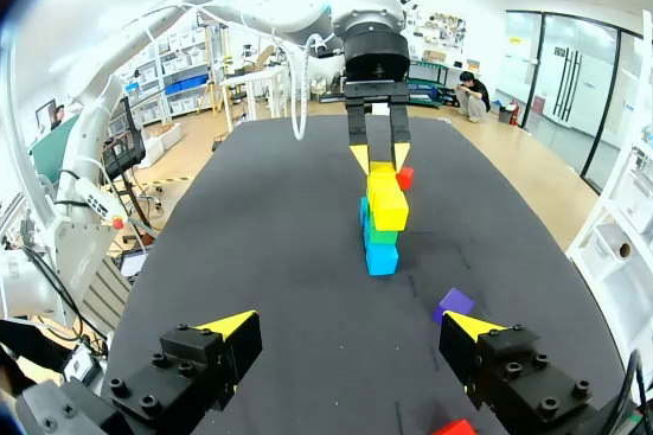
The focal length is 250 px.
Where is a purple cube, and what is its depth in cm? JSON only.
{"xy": [455, 301], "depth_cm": 23.2}
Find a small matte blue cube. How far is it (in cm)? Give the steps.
Position in the image: (382, 256)
Edge pixels: (366, 260), (397, 260)
Span in the image = 397 - 366 = 31 px
True span ≈ 3.5 cm
Depth = focal length * true span / span in the image = 250 * 3.5 / 31 = 28.2 cm
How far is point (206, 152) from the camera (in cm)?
220.0
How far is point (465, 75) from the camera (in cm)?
306.0
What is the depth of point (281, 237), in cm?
33.0
